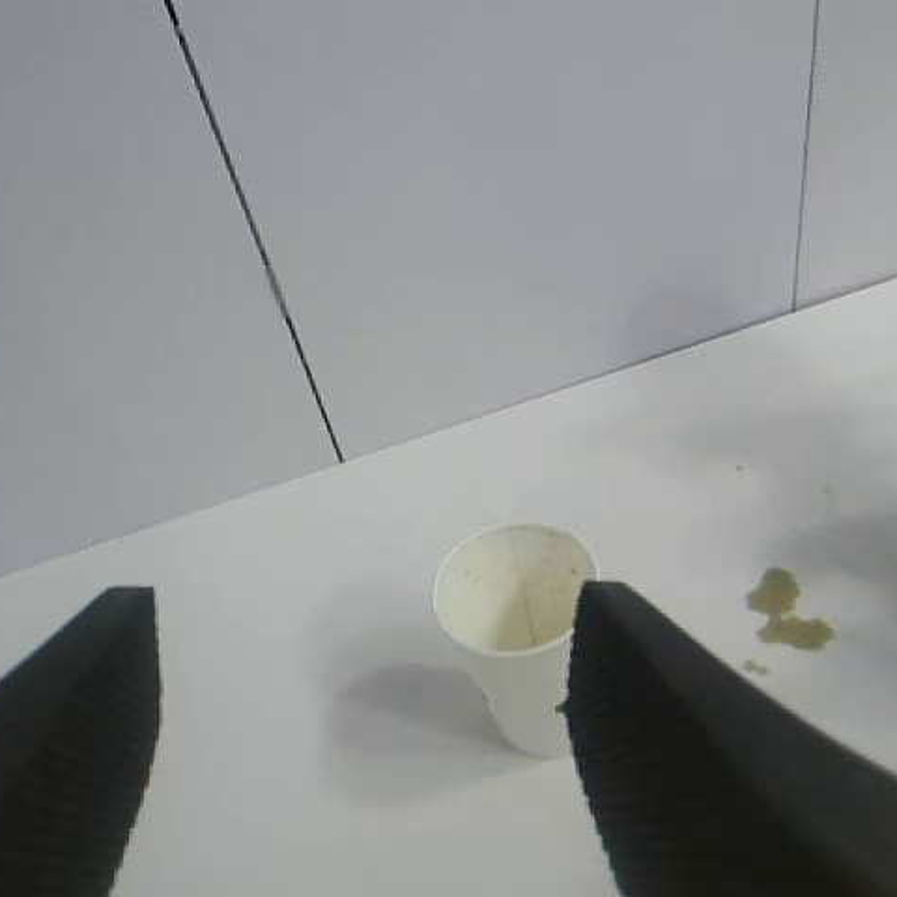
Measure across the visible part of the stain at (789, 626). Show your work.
Physical size ~ 5.1 cm
Edges: (758, 584), (807, 650)
Size in the image = sqrt((807 - 758)**2 + (650 - 584)**2) = 82 px
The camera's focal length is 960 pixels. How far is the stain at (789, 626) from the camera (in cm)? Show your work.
Depth = focal length * physical size / size in the image = 960 * 5.1 / 82 = 59.7 cm
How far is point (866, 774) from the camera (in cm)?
7.7
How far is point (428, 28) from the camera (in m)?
0.614
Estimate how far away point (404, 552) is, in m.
0.709
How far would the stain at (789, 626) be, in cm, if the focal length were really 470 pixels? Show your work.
Depth = focal length * physical size / size in the image = 470 * 5.1 / 82 = 29.2 cm
